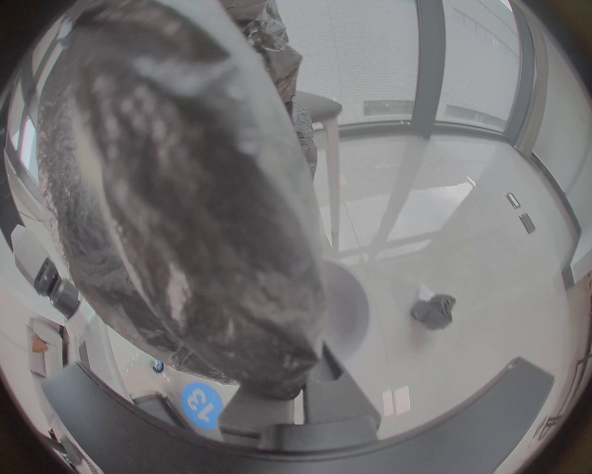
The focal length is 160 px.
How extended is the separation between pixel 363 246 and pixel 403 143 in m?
0.816

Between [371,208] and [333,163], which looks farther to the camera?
[371,208]

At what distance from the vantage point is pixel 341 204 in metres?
0.664

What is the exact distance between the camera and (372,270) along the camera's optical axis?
0.497 m

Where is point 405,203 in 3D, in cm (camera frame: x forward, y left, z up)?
(59.7, -47.3, 14.7)

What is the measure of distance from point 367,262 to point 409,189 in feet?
1.422

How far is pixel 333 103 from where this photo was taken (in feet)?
0.784

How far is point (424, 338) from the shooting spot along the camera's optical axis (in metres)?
0.346

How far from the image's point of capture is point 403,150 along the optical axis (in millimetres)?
782

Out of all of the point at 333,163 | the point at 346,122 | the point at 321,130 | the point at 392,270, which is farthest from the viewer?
the point at 346,122

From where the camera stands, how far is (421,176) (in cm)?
65.2

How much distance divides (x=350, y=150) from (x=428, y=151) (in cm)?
51.4

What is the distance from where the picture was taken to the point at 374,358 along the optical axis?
0.361 metres

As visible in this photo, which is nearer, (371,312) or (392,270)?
(371,312)

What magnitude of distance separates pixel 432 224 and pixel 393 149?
562 millimetres

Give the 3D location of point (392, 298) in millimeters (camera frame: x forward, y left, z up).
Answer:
(436, -304, -192)

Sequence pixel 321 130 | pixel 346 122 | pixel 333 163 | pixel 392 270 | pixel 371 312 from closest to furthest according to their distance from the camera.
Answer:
1. pixel 371 312
2. pixel 321 130
3. pixel 333 163
4. pixel 392 270
5. pixel 346 122

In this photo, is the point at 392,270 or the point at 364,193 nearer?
the point at 392,270

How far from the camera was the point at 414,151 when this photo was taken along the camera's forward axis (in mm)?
759

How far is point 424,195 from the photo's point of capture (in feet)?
1.955

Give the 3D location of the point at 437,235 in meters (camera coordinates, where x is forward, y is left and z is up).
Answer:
(0.494, -0.552, 0.007)

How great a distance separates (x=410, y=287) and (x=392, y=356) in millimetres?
220

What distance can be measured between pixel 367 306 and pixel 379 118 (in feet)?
4.078
